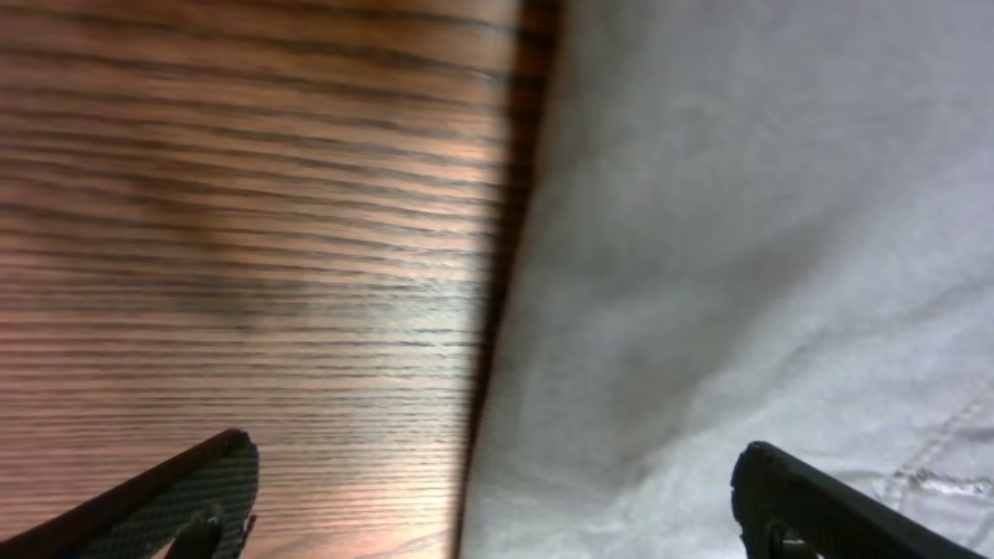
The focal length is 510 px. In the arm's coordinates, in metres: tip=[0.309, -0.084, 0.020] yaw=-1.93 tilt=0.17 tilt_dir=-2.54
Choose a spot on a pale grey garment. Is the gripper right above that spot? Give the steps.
Pale grey garment: pixel (750, 303)
Where the gripper would land: (477, 350)
Error right in the picture ≈ 0.069 m
Error up in the picture ≈ 0.008 m
Picture right, in the arm's axes = (cos(yaw), sin(yaw)) = (cos(-1.93), sin(-1.93)) = (-0.352, -0.936)
Picture up, in the arm's axes = (-sin(yaw), cos(yaw)) = (0.936, -0.352)
Move = error right × picture right + error up × picture up = 0.069 × (-0.352, -0.936) + 0.008 × (0.936, -0.352) = (-0.017, -0.067) m
Target = tip + move = (0.309, -0.084) + (-0.017, -0.067) = (0.292, -0.151) m
Length of the move = √((-0.017)² + (-0.067)²) = 0.069 m
Lined up (within 0.02 m)? 0.069 ≥ 0.02, so no
